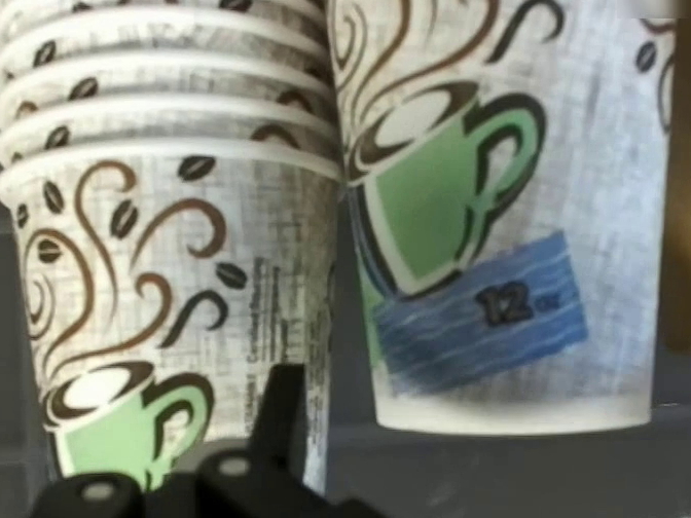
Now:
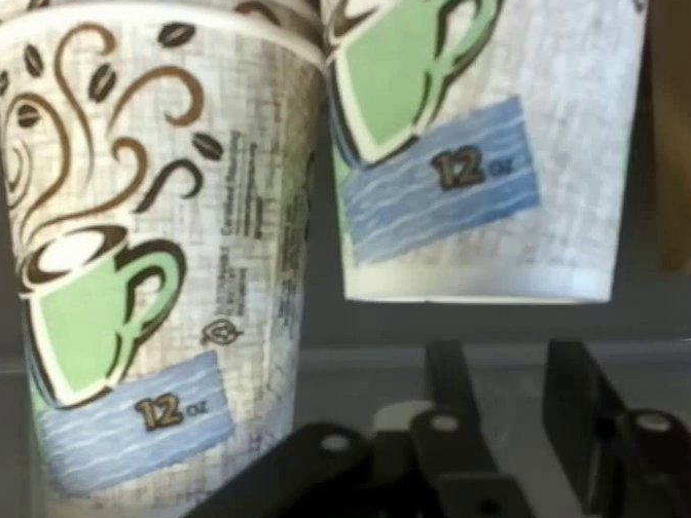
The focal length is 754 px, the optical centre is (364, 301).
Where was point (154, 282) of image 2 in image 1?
[182, 416]
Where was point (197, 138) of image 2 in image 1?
[221, 268]
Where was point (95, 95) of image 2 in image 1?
[117, 231]
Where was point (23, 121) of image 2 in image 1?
[43, 256]
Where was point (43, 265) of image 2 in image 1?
[69, 401]
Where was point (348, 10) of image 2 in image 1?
[378, 139]
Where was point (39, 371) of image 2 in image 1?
hidden
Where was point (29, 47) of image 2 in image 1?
[48, 184]
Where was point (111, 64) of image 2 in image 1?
[132, 200]
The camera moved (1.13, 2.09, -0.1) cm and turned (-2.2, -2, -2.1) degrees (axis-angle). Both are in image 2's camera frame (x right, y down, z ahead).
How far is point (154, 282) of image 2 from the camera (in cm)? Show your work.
Same point in image 1: (182, 416)
Lens distortion: small
Corrected for the turn = (182, 416) rotated by (2.2, 2, 2.1) degrees = (207, 380)
Disparity in y = 380 - 282 = 98 px
Pixels from centre = 380 - 301 = 79 px
Depth = (focal length * move down - pixels from centre * move ahead) / disparity = (754 * 2.09 - 79 * (-0.1)) / 98 = (1575.86 - (-7.9)) / 98 = 1583.76 / 98 = 16.2 cm
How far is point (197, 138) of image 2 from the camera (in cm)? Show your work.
Same point in image 1: (221, 268)
Lens distortion: small
Corrected for the turn = (221, 268) rotated by (2.2, 2, 2.1) degrees = (250, 234)
Disparity in y = 234 - 138 = 96 px
Pixels from centre = 234 - 301 = -67 px
Depth = (focal length * move down - pixels from centre * move ahead) / disparity = (754 * 2.09 - (-67) * (-0.1)) / 96 = (1575.86 - 6.7) / 96 = 1569.16 / 96 = 16.3 cm
